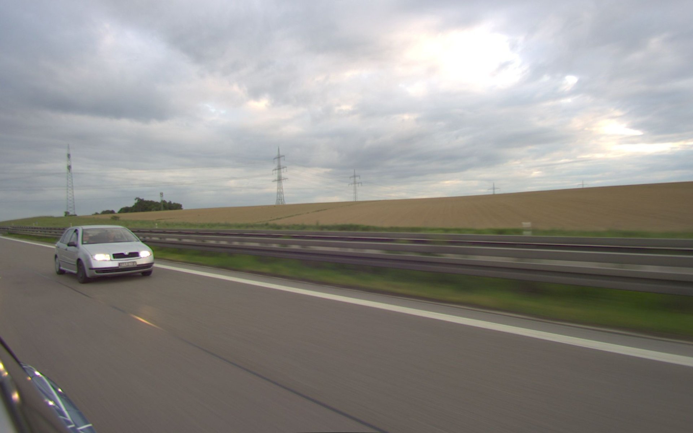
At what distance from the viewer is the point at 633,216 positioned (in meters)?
41.5

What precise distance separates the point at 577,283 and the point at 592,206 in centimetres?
6228

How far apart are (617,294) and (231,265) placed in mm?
9593

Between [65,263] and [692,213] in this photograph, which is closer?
[65,263]

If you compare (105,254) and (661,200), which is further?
(661,200)

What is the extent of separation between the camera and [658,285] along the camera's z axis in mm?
5147

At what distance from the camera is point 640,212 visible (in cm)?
4484

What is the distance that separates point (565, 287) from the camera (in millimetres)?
6122

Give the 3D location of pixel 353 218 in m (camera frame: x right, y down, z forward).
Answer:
(2.77, 0.57, 77.13)

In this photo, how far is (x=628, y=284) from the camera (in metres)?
5.36

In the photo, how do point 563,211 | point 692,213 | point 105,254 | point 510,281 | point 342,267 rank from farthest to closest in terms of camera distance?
point 563,211 → point 692,213 → point 105,254 → point 342,267 → point 510,281

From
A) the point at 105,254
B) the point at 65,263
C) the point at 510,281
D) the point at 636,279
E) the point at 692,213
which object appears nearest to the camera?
the point at 636,279

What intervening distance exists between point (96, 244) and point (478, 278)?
459 inches

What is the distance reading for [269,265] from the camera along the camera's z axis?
10.7 meters

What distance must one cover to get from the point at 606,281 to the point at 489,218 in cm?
5098

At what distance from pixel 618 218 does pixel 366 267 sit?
147 feet

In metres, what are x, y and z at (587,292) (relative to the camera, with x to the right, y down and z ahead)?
(4.19, 1.28, 6.12)

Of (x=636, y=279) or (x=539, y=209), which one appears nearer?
(x=636, y=279)

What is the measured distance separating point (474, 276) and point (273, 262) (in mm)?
6319

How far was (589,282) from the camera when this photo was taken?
5.66 metres

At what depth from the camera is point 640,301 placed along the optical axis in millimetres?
5311

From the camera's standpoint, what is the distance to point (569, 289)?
6203mm

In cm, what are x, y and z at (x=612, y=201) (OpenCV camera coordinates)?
(4636, -220, 6154)
